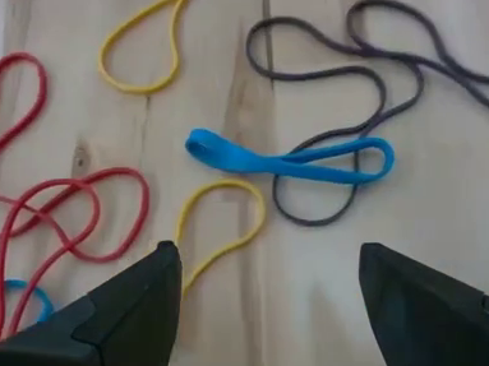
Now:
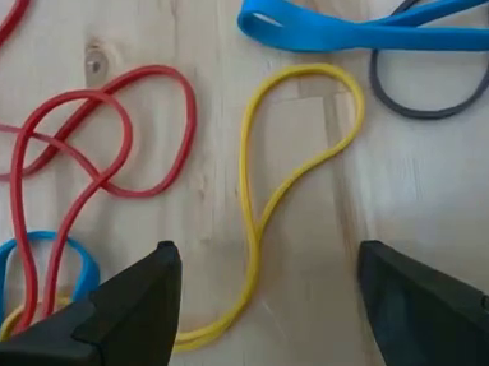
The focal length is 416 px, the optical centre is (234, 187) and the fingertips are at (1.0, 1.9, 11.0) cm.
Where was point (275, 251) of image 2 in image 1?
[193, 311]
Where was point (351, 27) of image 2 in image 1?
[260, 158]
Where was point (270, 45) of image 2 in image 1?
[205, 163]
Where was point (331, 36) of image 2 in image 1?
[247, 163]
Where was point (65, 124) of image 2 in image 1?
[49, 201]
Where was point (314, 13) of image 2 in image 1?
[237, 146]
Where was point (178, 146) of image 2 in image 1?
[131, 226]
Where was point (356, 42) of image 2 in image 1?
[264, 169]
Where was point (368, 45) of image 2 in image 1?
[272, 171]
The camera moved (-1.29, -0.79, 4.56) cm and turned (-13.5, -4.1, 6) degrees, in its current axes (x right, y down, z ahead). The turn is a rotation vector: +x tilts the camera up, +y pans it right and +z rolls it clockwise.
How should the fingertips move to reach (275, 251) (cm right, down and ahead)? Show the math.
In image 1: (193, 311)
Lens distortion: small
With the camera's turn undone = (193, 311) rotated by (13.5, 4.1, -6) degrees = (232, 211)
Shift in x = 232 - 275 = -43 px
Pixels from centre = 232 - 234 = -2 px
Depth = (focal length * move right - pixels from centre * move ahead) / shift = (416 * (-1.29) - (-2) * 4.56) / (-43) = (-536.64 - (-9.12)) / (-43) = -527.52 / (-43) = 12.3 cm
Right of the camera = (x - centre x) * depth / focal length = (275 - 234) * 12.3 / 416 = 1.2 cm
Down from the camera = (y - centre y) * depth / focal length = (251 - 187) * 12.3 / 416 = 1.9 cm
From the fingertips = (right, down, depth) - fingertips = (1.2, 1.9, 12.3) - (1.0, 1.9, 11.0) = (0.2, 0.0, 1.3) cm
Would the fingertips close on that exact spot? maybe
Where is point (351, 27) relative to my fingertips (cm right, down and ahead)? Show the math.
In image 1: (260, 158)
Lens distortion: small
With the camera's turn undone = (260, 158) rotated by (13.5, 4.1, -6) degrees = (283, 51)
Shift in x = 283 - 351 = -68 px
Pixels from centre = 283 - 234 = 49 px
Depth = (focal length * move right - pixels from centre * move ahead) / shift = (416 * (-1.29) - 49 * 4.56) / (-68) = (-536.64 - 223.44) / (-68) = -760.08 / (-68) = 11.2 cm
Right of the camera = (x - centre x) * depth / focal length = (351 - 234) * 11.2 / 416 = 3.1 cm
Down from the camera = (y - centre y) * depth / focal length = (27 - 187) * 11.2 / 416 = -4.3 cm
From the fingertips = (right, down, depth) - fingertips = (3.1, -4.3, 11.2) - (1.0, 1.9, 11.0) = (2.1, -6.2, 0.2) cm
Would the fingertips close on that exact spot? no
